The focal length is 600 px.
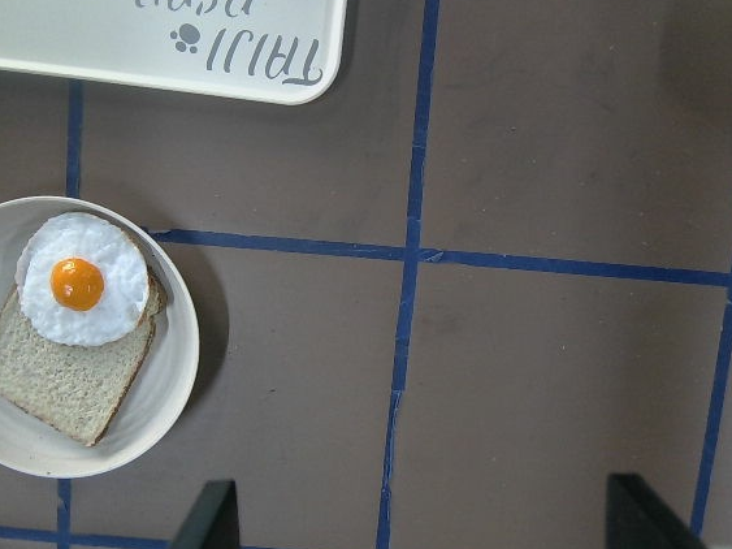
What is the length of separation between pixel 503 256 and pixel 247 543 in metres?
0.287

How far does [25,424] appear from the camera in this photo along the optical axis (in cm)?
43.9

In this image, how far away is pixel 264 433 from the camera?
448mm

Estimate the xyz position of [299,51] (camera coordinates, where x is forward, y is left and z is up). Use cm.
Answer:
(41.2, 4.5, 15.2)

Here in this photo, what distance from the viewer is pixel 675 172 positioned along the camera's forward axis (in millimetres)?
423

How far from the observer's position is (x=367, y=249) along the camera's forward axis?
431 mm

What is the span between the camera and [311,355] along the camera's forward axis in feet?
1.445

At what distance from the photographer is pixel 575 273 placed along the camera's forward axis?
0.432m

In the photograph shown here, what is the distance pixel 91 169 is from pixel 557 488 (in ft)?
1.347

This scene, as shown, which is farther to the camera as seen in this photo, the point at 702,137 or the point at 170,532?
the point at 170,532

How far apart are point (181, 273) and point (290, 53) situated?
17.2 centimetres

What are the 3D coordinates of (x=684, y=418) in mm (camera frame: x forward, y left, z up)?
(444, -236, -107)

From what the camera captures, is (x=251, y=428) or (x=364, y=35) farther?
(x=251, y=428)

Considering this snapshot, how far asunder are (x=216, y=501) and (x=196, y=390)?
0.328m

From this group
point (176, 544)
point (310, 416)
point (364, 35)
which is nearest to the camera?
point (176, 544)

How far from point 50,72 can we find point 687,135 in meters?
0.441

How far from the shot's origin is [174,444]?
0.450 meters

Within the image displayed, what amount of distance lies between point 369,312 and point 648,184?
21.7 cm

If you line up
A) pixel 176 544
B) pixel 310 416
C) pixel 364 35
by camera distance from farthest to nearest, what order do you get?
pixel 310 416 > pixel 364 35 > pixel 176 544

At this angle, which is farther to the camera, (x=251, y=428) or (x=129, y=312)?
(x=251, y=428)

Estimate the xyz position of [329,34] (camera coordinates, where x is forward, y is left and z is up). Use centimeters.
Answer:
(41.0, 2.5, 16.3)

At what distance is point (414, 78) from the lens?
0.416 m

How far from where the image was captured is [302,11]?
40.9 centimetres
